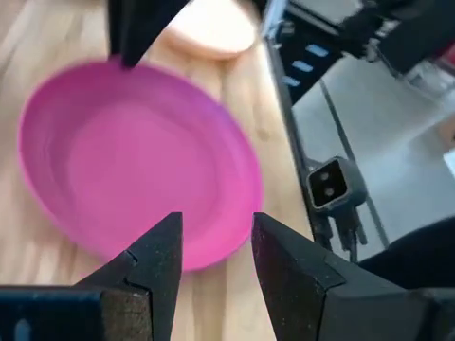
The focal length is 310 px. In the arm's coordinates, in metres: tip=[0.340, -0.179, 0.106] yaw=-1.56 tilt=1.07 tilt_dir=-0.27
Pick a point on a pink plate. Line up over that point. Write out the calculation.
Pink plate: pixel (136, 151)
Where the gripper would land: (124, 305)
Gap right in the image: about -0.010 m (measured parallel to the ground, though from here the point appears right of the landing spot)
Gap up in the image: about 0.122 m
Image right, in the arm's axes = (cos(yaw), sin(yaw)) = (cos(-1.56), sin(-1.56)) = (0.011, -1.000)
Image up, in the arm's axes = (-sin(yaw), cos(yaw)) = (1.000, 0.011)
Move = gap right * image right + gap up * image up = -0.010 * (0.011, -1.000) + 0.122 * (1.000, 0.011) = (0.122, 0.011) m
Goal = tip + move = (0.340, -0.179) + (0.122, 0.011) = (0.462, -0.168) m
Length of the move = sqrt(0.122^2 + 0.011^2) = 0.122 m
Already lined up (within 0.02 m)? 0.122 >= 0.02, so no
